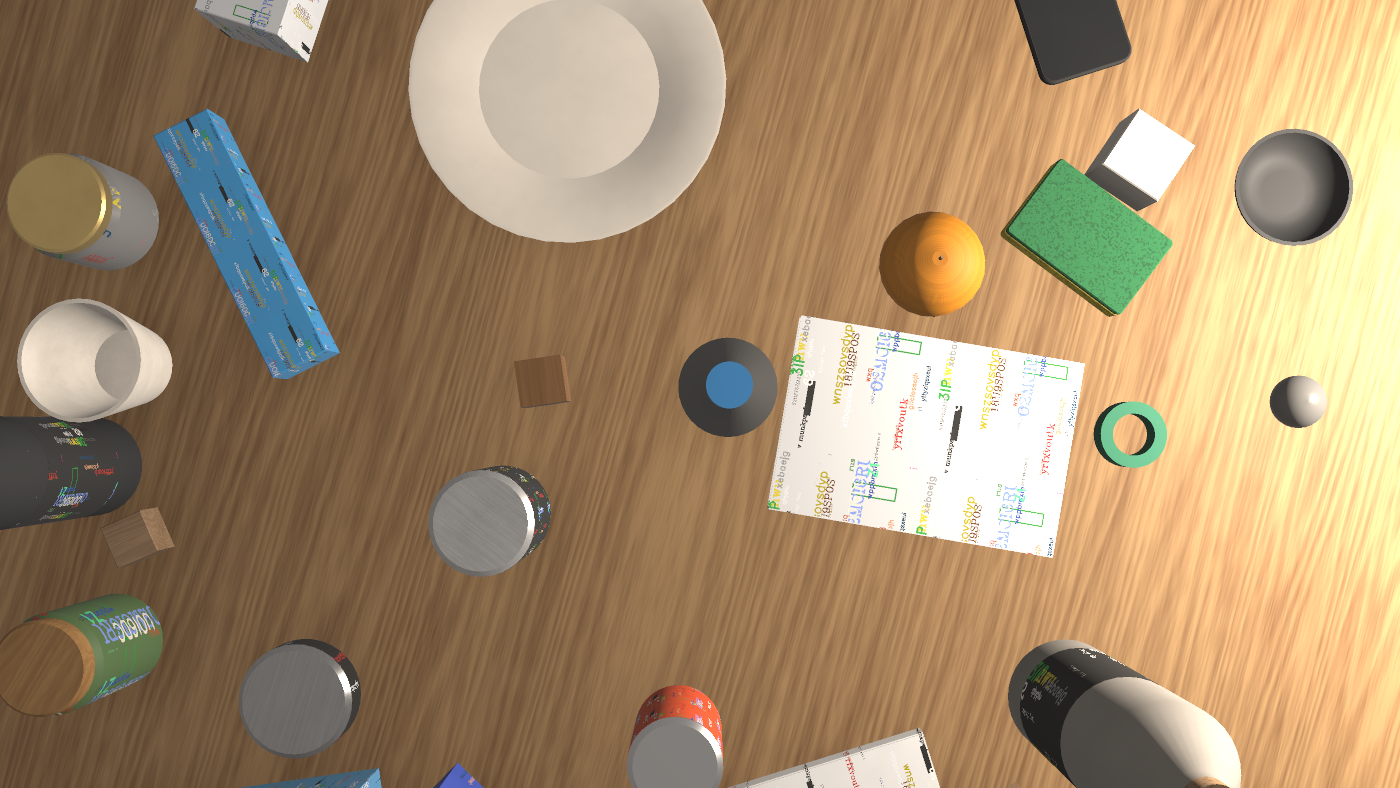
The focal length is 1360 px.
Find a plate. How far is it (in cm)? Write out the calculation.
Location: (567, 109)
Endpoints: (413, 121), (720, 121)
Apparent size = 720 − 413 = 307 px
Actual size ≈ 23.5 cm
Depth = focal length × actual size ÷ apparent size = 1360 × 23.5 ÷ 307 = 104.1 cm
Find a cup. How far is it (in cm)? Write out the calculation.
Location: (90, 361)
Endpoints: (72, 299), (111, 414)
Apparent size = √((111 − 72)² + (414 − 299)²) = 121 px
Actual size ≈ 9.4 cm
Depth = focal length × actual size ÷ apparent size = 1360 × 9.4 ÷ 121 = 105.7 cm
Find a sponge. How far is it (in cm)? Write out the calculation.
Location: (1086, 238)
Endpoints: (1028, 195), (1144, 282)
Apparent size = √((1144 − 1028)² + (282 − 195)²) = 145 px
Actual size ≈ 10.9 cm
Depth = focal length × actual size ÷ apparent size = 1360 × 10.9 ÷ 145 = 102.2 cm
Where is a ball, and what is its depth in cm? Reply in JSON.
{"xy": [1298, 401], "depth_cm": 101.5}
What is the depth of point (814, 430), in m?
1.032
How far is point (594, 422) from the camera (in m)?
1.054
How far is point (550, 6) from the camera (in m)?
1.058
